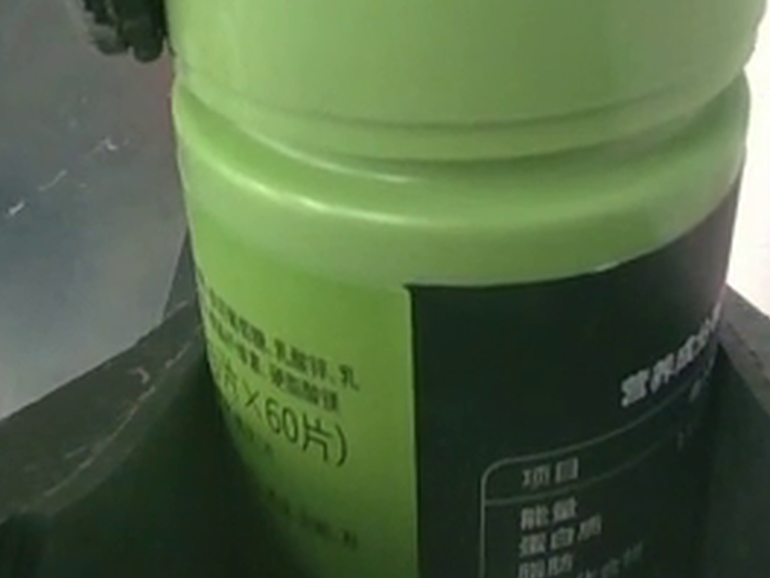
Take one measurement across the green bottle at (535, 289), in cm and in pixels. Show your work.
True size ≈ 4.6 cm
Endpoints: (199, 289), (724, 289)
Apparent size = 724 - 199 = 525 px
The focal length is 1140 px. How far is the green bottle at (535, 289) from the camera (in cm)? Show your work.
Depth = focal length × true size / apparent size = 1140 × 4.6 / 525 = 10.0 cm
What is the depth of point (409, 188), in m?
0.082
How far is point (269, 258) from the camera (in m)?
0.088
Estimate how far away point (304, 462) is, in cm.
9.8
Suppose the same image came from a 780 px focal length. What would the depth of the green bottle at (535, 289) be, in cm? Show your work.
Depth = focal length × true size / apparent size = 780 × 4.6 / 525 = 6.8 cm
